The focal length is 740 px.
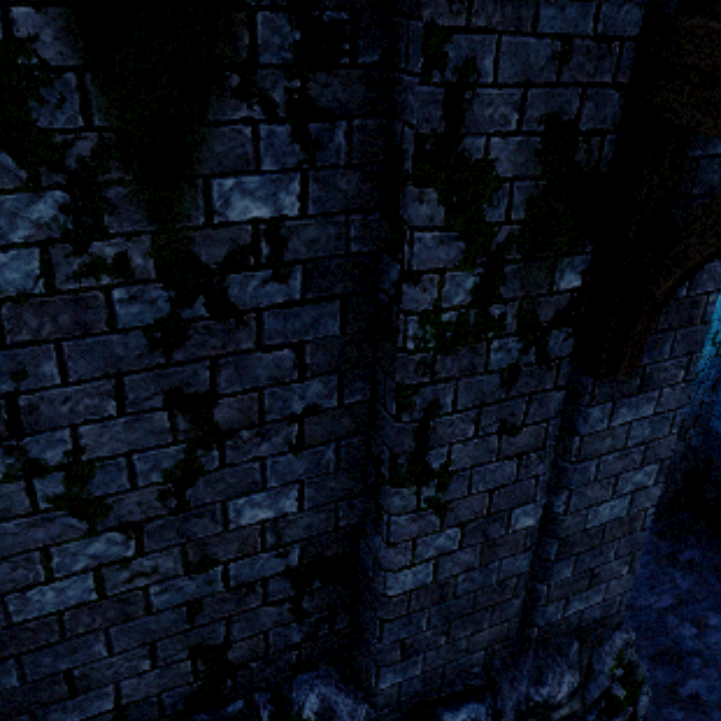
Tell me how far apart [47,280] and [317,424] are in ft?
4.51

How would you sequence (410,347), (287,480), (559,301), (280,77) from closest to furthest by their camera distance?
(280,77) < (410,347) < (559,301) < (287,480)

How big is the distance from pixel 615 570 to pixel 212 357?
10.2 feet

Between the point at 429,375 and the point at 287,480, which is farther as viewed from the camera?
the point at 287,480

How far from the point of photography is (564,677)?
4.85 m

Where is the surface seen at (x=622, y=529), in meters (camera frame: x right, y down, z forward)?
(1.63, 1.03, 4.58)

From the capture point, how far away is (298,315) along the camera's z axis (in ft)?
10.5

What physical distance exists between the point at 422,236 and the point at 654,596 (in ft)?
26.6

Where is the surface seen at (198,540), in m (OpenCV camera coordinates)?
(-0.75, 0.84, 3.60)

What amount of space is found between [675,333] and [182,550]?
8.92 ft

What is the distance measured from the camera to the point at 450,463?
11.9 ft

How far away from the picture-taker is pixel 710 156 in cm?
334

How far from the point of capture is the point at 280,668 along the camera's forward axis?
14.1 feet

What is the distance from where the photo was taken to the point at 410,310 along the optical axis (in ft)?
10.1

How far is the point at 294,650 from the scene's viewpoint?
14.0ft

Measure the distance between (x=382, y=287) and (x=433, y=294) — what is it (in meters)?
0.26

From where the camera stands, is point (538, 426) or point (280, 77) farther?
point (538, 426)

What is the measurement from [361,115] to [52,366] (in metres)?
1.52

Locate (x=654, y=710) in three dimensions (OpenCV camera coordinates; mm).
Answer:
(3183, 3734, 8041)

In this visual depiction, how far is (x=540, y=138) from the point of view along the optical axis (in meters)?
2.90

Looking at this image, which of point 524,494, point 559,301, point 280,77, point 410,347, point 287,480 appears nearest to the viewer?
point 280,77

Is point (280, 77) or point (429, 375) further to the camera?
point (429, 375)

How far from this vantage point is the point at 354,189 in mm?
3008
